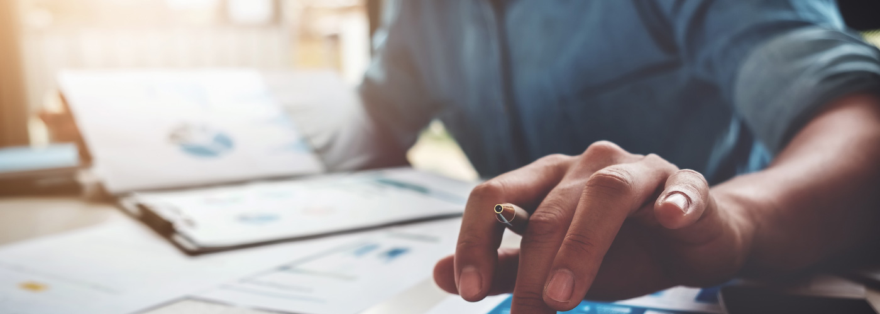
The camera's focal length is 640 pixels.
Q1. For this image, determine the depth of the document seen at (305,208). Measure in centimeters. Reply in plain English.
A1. The distance from the camera to the document seen at (305,208) is 49.9 centimetres.

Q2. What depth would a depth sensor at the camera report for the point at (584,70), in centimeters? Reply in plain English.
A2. Relative to the camera, the point at (584,70) sits at a depth of 59.2 centimetres.

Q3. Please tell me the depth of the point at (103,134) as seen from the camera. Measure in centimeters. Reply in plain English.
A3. Seen from the camera, the point at (103,134) lies at a depth of 60.0 centimetres.

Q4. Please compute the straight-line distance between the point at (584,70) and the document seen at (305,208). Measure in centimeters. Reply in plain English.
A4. A string stretched from the point at (584,70) to the document seen at (305,208) would measure 28.2 centimetres.

